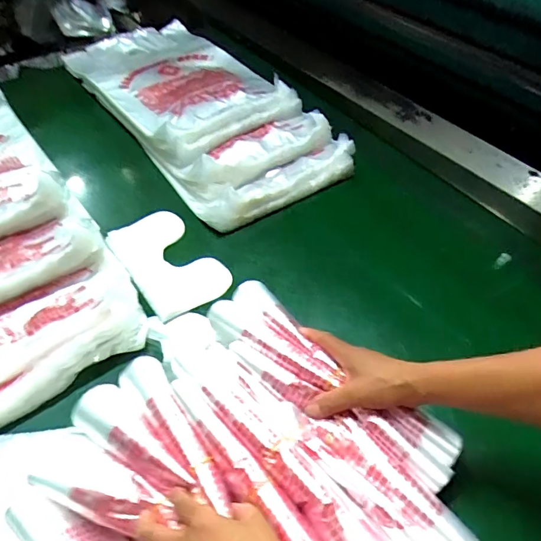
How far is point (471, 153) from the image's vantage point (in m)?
0.747

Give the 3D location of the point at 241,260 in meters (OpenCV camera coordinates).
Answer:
(-0.044, -0.015, 0.694)

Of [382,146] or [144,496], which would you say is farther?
[382,146]

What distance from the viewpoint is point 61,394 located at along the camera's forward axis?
543 millimetres

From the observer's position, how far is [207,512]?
36.5 centimetres

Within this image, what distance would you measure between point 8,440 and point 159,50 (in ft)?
2.801

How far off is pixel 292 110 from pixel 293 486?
662 mm

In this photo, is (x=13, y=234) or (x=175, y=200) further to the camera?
(x=175, y=200)

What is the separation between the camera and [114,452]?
43.9cm

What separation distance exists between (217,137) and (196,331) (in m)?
0.365

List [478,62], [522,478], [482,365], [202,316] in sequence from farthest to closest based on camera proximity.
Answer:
[478,62]
[202,316]
[522,478]
[482,365]

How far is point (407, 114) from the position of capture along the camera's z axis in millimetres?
818

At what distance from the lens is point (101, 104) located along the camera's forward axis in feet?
2.955

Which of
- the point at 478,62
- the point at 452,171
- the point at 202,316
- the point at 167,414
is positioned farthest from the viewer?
the point at 452,171

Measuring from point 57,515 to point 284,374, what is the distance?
24.6 centimetres

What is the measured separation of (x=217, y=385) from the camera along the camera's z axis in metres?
0.471

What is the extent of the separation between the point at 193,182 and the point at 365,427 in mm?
463

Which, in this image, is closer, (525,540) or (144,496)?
(144,496)

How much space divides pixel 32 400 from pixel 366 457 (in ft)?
1.242

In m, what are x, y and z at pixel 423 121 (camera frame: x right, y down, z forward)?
(0.267, -0.259, 0.795)

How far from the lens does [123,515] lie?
409 mm

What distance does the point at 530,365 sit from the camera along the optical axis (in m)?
0.383

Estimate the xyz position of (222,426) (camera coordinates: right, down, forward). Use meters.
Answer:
(-0.047, 0.152, 0.444)
